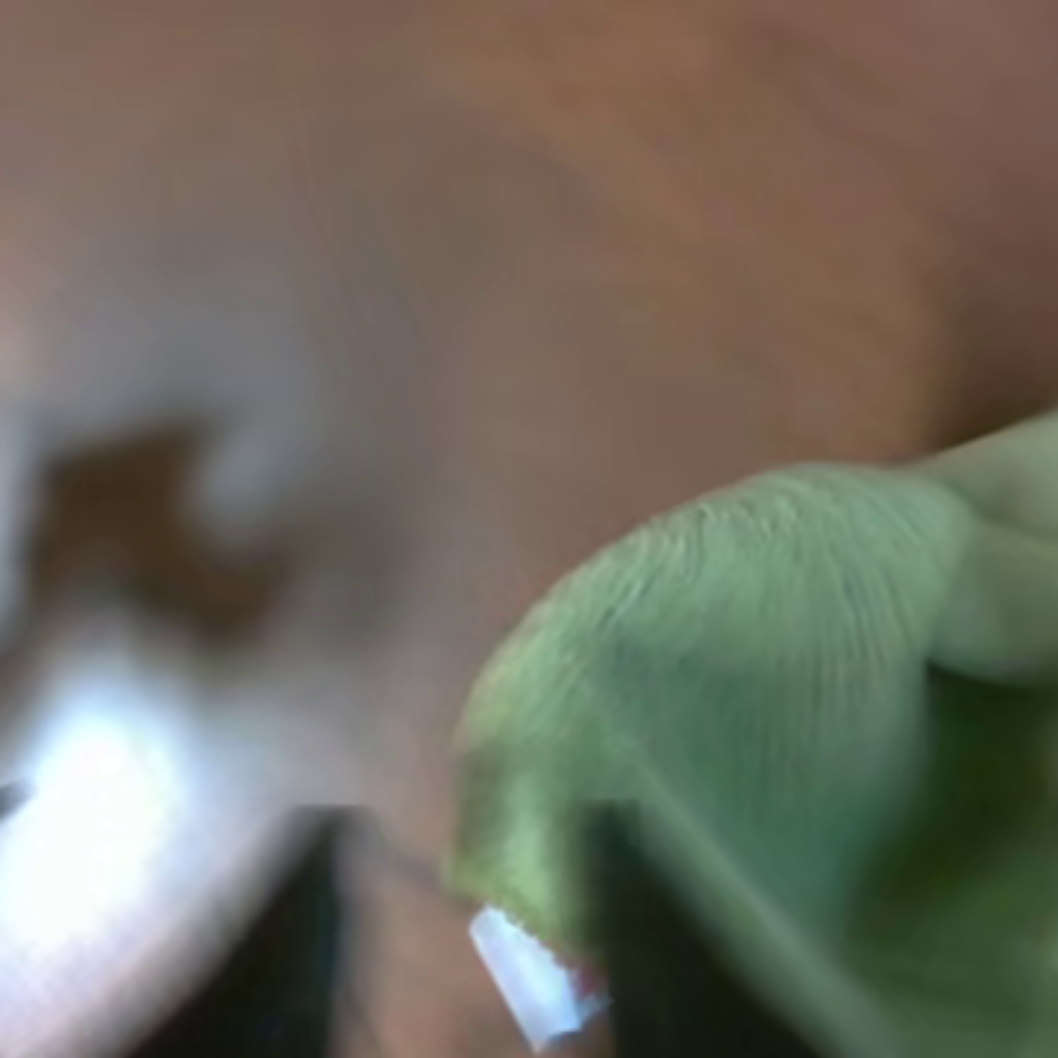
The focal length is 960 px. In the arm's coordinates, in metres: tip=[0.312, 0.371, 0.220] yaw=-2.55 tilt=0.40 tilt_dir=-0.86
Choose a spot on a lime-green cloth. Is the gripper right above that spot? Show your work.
Lime-green cloth: pixel (953, 759)
Spot straight below the gripper: (498, 609)
Offset right in the image: about 0.147 m
Offset up in the image: about -0.045 m
Image right, in the arm's axes = (cos(yaw), sin(yaw)) = (cos(-2.55), sin(-2.55)) = (-0.830, -0.558)
Image up, in the arm's axes = (-sin(yaw), cos(yaw)) = (0.558, -0.830)
Move = offset right * image right + offset up * image up = 0.147 * (-0.830, -0.558) + (-0.045) * (0.558, -0.830) = (-0.147, -0.045) m
New position = tip + move = (0.312, 0.371) + (-0.147, -0.045) = (0.165, 0.326) m
Length of the move = sqrt((-0.147)^2 + (-0.045)^2) = 0.154 m
Lined up (within 0.02 m)? 0.154 >= 0.02, so no
